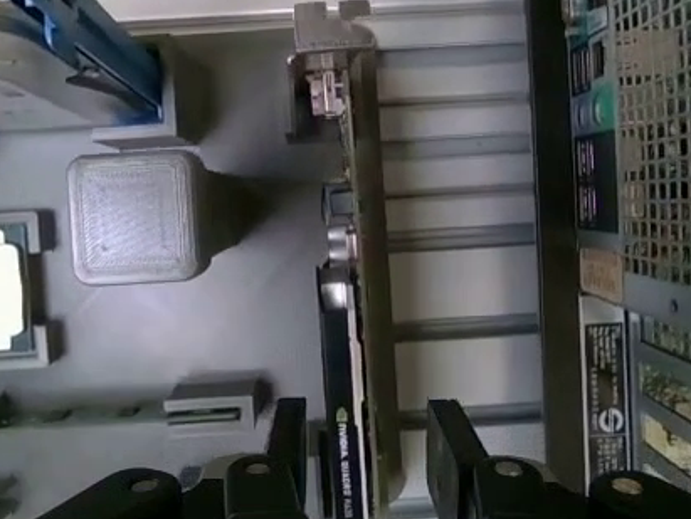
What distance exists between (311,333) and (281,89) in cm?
10.4

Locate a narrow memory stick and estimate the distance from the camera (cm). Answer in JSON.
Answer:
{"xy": [69, 419], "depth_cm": 27.5}

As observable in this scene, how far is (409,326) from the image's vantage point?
0.962 feet

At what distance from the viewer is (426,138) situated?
286 millimetres

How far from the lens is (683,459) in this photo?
0.777 feet

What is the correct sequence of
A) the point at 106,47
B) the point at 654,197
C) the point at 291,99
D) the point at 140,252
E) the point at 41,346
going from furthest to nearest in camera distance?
the point at 41,346 → the point at 291,99 → the point at 654,197 → the point at 106,47 → the point at 140,252

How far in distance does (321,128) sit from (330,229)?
69 mm

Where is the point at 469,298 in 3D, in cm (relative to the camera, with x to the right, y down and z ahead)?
(5.4, 1.6, 29.3)

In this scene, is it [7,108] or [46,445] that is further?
[46,445]

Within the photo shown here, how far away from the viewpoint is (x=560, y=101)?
264 millimetres

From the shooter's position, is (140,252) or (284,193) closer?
(140,252)

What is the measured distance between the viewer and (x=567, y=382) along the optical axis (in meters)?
0.279

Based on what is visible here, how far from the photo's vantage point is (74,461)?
287mm

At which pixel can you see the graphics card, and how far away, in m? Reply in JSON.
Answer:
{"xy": [355, 241], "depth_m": 0.210}

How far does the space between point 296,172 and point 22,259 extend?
0.118m

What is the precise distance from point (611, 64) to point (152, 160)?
16.6cm

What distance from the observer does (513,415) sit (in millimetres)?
298

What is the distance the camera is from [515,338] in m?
0.295

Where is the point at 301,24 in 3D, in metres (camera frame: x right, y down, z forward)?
(-0.011, -0.057, 0.158)

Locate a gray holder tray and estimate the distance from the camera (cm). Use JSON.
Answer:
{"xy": [254, 311], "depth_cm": 28.4}
